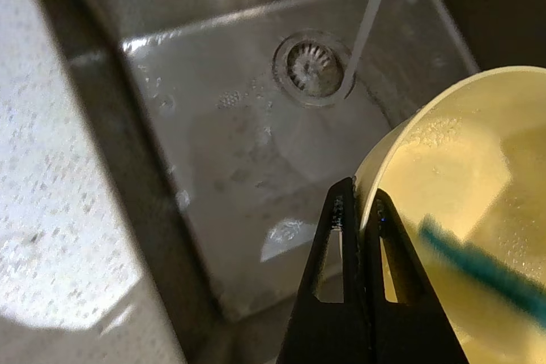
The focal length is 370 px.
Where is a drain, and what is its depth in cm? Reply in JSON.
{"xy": [311, 55], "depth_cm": 52.1}
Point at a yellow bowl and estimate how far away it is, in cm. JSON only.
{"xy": [507, 162], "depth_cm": 17.1}
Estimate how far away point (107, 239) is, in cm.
22.3
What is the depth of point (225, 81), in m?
0.49
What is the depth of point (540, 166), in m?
0.16
